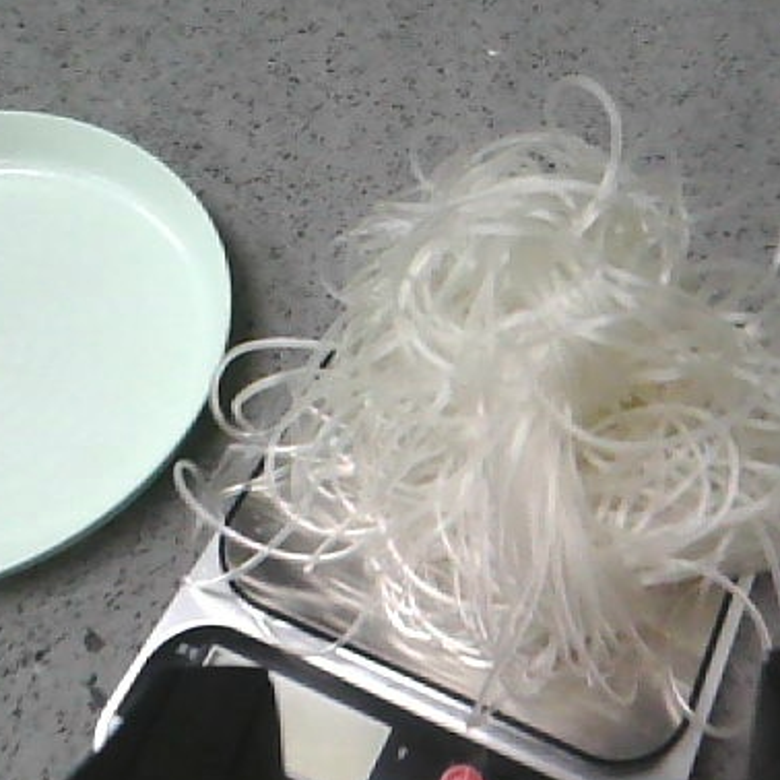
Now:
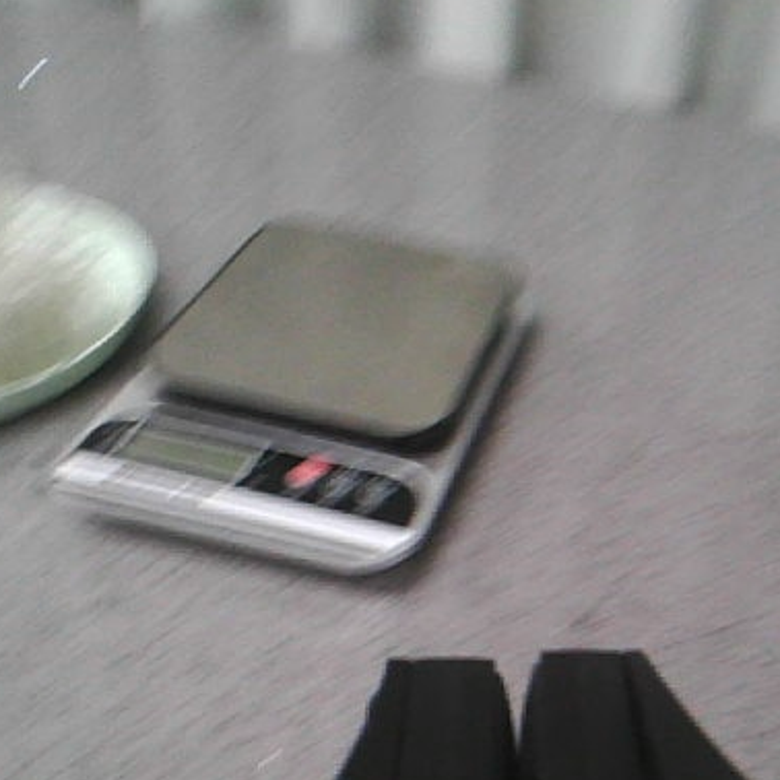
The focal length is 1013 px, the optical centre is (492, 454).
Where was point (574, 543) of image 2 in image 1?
out of view
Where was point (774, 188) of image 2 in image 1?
out of view
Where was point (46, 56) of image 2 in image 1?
out of view
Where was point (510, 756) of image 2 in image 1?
on the gripper
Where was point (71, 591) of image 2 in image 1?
out of view
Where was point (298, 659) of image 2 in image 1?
out of view
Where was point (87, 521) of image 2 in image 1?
hidden
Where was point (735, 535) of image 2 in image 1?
out of view
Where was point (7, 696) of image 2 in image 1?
out of view
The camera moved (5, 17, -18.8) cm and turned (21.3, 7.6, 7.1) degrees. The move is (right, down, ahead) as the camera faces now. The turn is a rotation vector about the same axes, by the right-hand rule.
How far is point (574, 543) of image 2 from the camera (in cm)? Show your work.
Match in image 1: out of view, so can't triangulate
Estimated depth: about 41.1 cm
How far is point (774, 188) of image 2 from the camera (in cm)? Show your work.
Match in image 1: out of view, so can't triangulate
Estimated depth: about 66.8 cm
